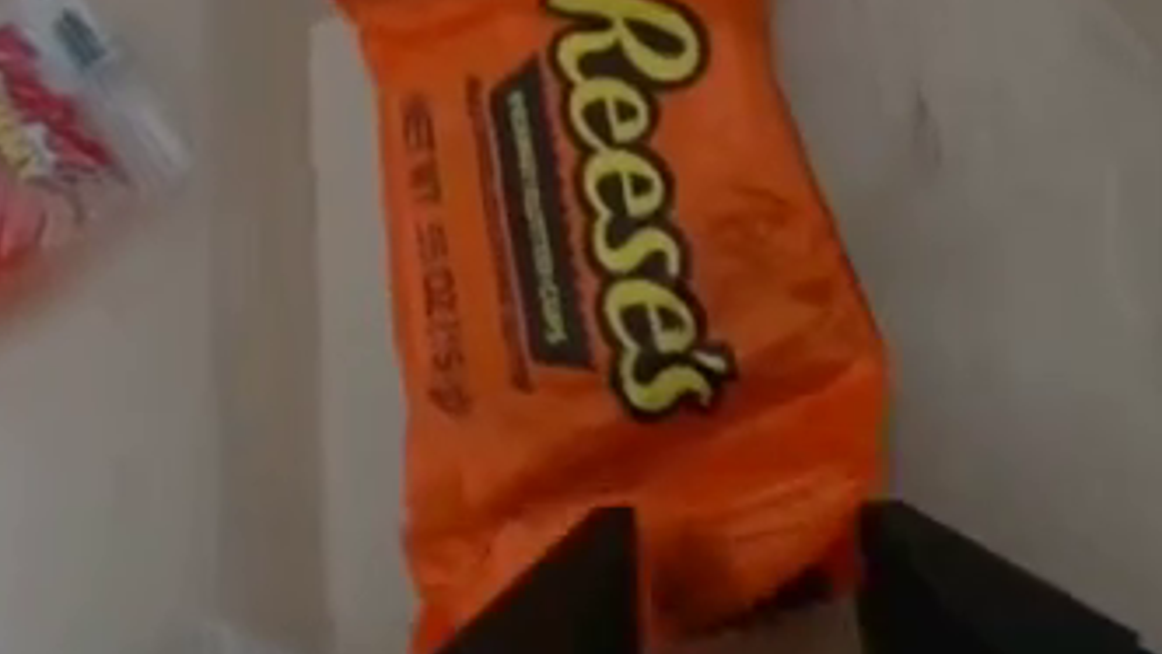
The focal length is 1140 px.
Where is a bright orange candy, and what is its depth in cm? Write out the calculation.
Pixel: (642, 358)
Edges: (395, 279), (832, 218)
Span in the image = √((832 - 395)² + (279 - 218)²) = 441 px
Physical span ≈ 4.4 cm
Depth = focal length · physical span / span in the image = 1140 · 4.4 / 441 = 11.4 cm
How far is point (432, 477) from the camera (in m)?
0.108
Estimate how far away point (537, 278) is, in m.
0.109
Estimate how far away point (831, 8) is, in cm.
13.1
